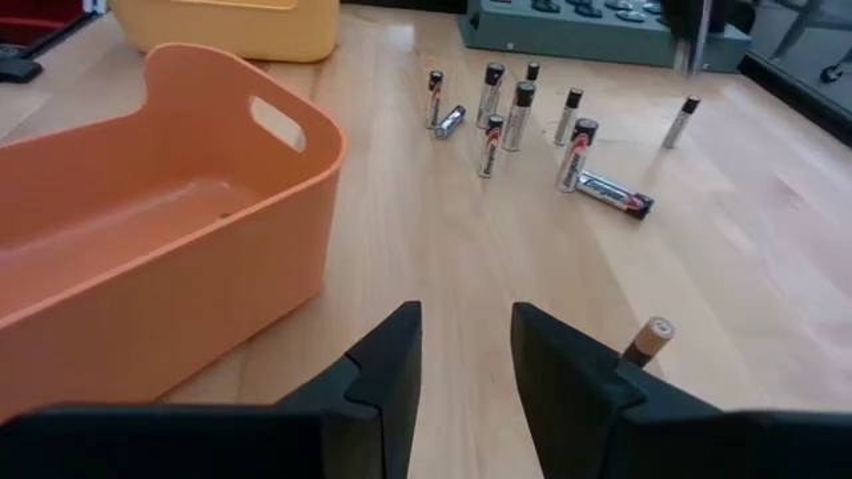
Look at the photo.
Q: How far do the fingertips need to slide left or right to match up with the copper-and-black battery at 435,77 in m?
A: left: 0.006
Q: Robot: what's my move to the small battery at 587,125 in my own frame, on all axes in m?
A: right: 0.088, up: 0.029, forward: 0.182
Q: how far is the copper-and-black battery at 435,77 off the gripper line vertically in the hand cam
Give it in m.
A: up: 0.057
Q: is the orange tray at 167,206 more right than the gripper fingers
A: Nope.
